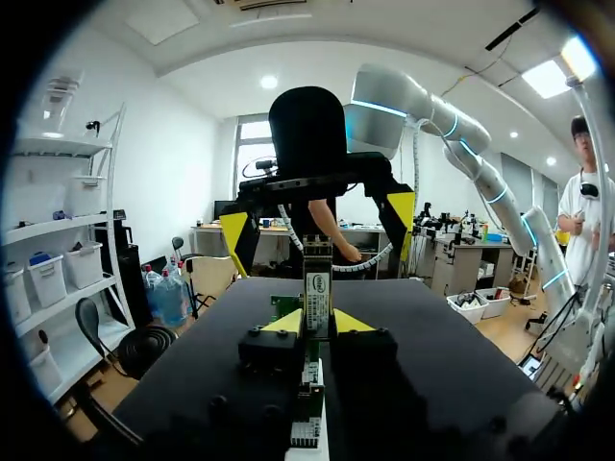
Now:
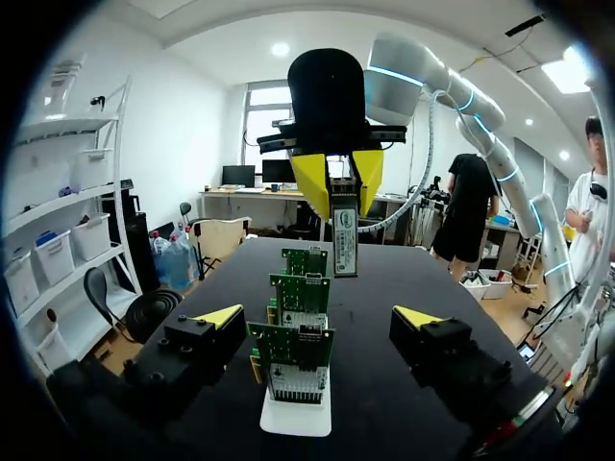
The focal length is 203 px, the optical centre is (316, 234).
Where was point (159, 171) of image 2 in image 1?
[152, 204]
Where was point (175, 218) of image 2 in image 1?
[167, 252]
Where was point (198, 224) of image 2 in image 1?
[190, 260]
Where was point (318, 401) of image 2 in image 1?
[315, 446]
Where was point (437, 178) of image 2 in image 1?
[427, 204]
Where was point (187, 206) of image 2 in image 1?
[180, 240]
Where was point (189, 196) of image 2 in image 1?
[182, 230]
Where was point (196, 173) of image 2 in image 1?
[189, 206]
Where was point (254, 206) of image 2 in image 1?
hidden
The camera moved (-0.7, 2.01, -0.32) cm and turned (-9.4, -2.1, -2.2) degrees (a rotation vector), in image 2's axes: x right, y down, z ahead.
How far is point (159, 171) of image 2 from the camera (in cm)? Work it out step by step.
In image 1: (152, 204)
Lens distortion: too large to triangulate
Depth ≈ 170.6 cm
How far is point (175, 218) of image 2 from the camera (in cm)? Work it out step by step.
In image 1: (167, 252)
Lens distortion: too large to triangulate
Depth ≈ 210.7 cm
